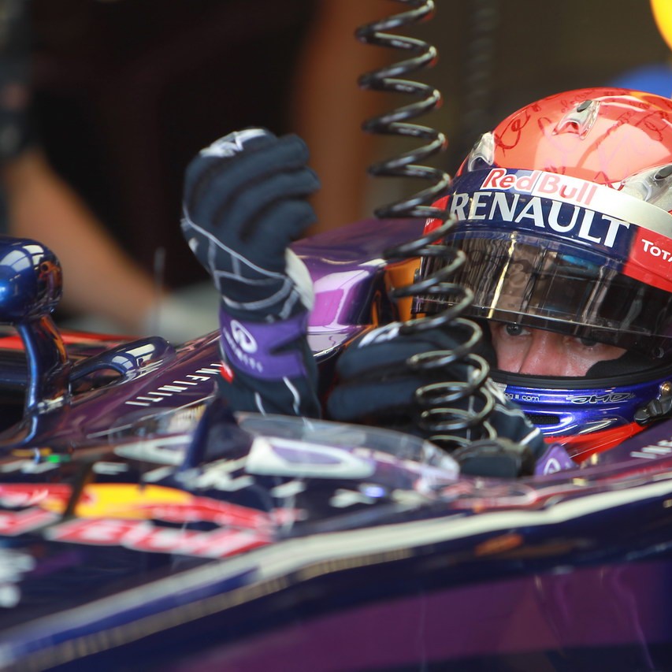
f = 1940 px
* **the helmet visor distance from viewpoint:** 1.509 meters
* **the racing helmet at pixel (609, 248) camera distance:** 1.503 meters
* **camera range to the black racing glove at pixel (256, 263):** 1.268 meters
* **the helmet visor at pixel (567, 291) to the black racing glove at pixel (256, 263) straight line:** 0.321 meters
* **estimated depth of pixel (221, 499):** 1.163 meters
